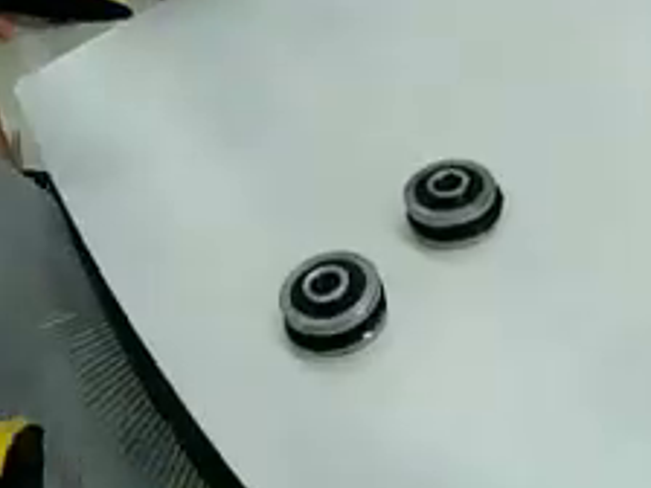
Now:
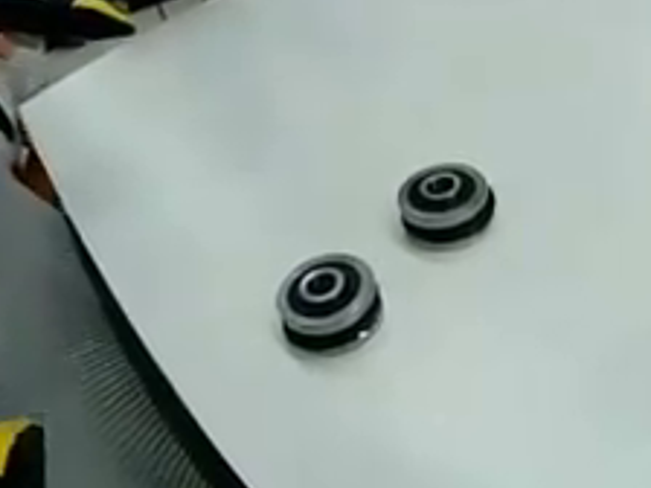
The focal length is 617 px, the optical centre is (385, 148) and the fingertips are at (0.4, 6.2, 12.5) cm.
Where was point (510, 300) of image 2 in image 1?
[516, 298]
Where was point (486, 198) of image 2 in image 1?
[494, 197]
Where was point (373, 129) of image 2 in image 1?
[376, 118]
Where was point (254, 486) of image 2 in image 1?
out of view
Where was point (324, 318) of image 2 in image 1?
[328, 317]
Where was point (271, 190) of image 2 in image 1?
[270, 181]
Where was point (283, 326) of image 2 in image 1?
[285, 325]
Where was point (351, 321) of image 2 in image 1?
[356, 321]
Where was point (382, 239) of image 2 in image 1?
[387, 237]
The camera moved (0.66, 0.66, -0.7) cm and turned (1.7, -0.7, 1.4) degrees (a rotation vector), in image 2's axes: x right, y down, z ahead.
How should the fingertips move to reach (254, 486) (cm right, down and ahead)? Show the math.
Match in image 1: out of view, so can't triangulate
Depth ≈ 19.5 cm
Right of the camera ≈ -4.7 cm
Down from the camera ≈ 12.2 cm
Offset = (right, down, depth) - fingertips = (-4.7, 12.2, 19.5) - (0.4, 6.2, 12.5) = (-5.1, 6.0, 7.0) cm
Between the fingers? no
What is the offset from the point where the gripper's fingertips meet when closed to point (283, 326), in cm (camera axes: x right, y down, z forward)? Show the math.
Match in image 1: (285, 325)
Lens distortion: small
Without the rotation = (285, 325) rotated by (-1.7, 0.7, -1.4) degrees = (296, 347)
Parallax in y = 347 - 326 = 21 px
Pixels from centre = 347 - 148 = 199 px
Depth = (focal length * move down - pixels from centre * move ahead) / parallax = (617 * 0.66 - 199 * (-0.7)) / 21 = (407.22 - (-139.3)) / 21 = 546.52 / 21 = 26.0 cm
Right of the camera ≈ -4.5 cm
Down from the camera ≈ 7.8 cm
Offset = (right, down, depth) - fingertips = (-4.5, 7.8, 26.0) - (0.4, 6.2, 12.5) = (-4.9, 1.6, 13.5) cm
Between the fingers? no
